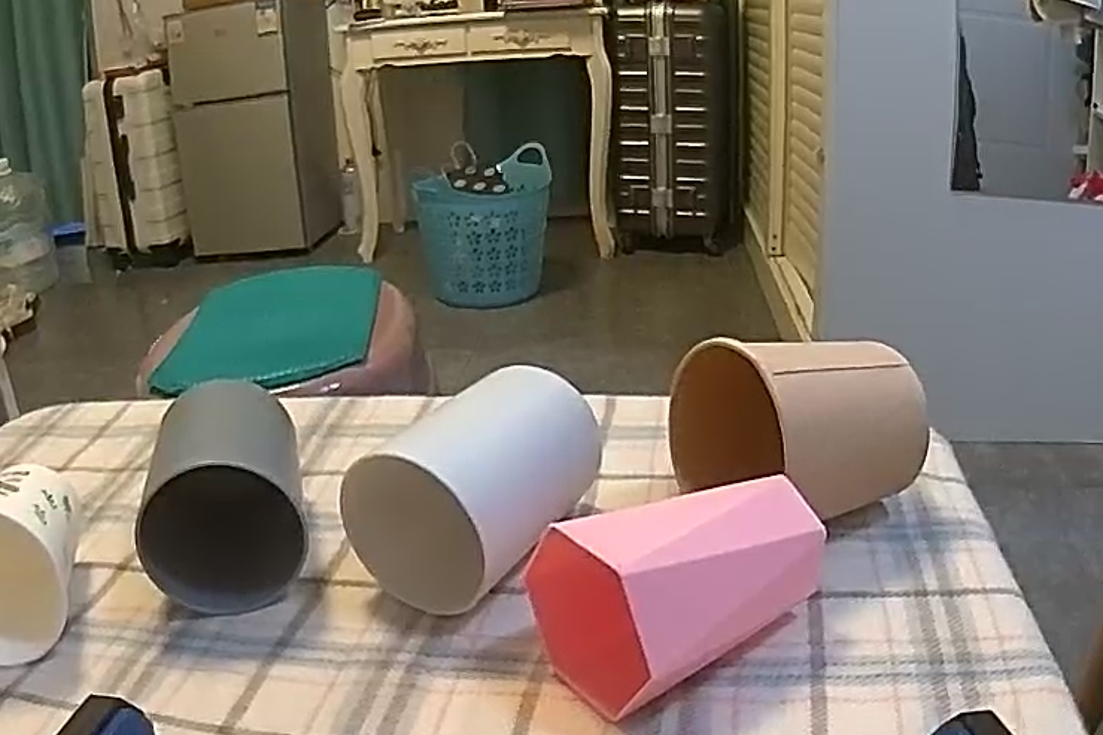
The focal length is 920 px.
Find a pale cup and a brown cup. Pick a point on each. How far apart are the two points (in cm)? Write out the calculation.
Pale cup: pixel (473, 506), depth ≈ 32.8 cm
Brown cup: pixel (801, 424), depth ≈ 34.8 cm
Gap in the image plane ≈ 12.9 cm
Depth gap = 34.8 − 32.8 = 2.0 cm
Total distance = √(gap in the image plane² + depth gap²) = √(12.9² + 2.0²) = 13.1 cm
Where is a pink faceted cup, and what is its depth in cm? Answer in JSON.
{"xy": [674, 598], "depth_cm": 28.5}
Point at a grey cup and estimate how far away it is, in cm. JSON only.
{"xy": [222, 498], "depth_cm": 41.0}
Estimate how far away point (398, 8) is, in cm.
247.6
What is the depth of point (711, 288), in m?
2.31
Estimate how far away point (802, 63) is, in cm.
164.7
